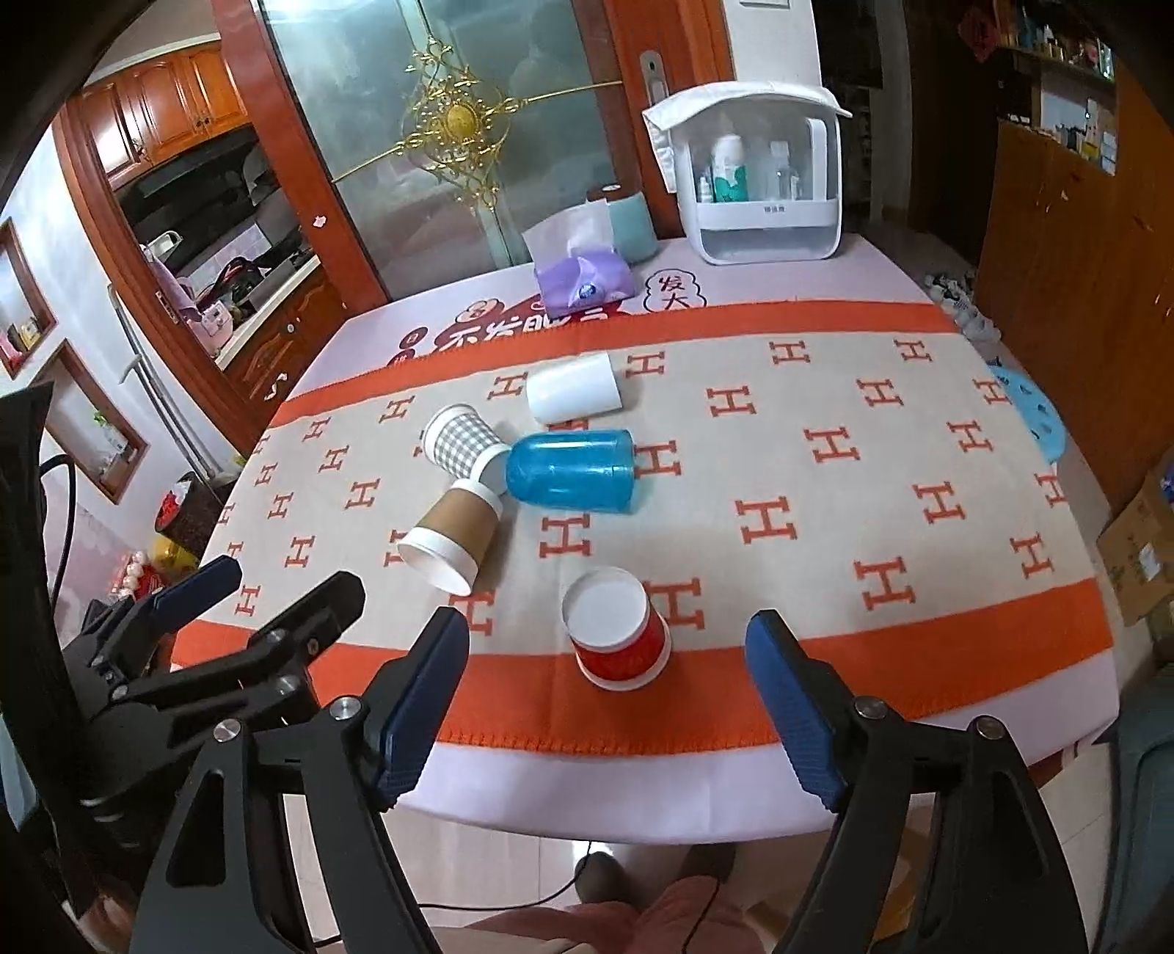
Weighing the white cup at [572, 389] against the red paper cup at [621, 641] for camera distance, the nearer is the red paper cup.
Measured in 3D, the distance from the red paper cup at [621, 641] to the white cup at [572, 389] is 27.9 centimetres.
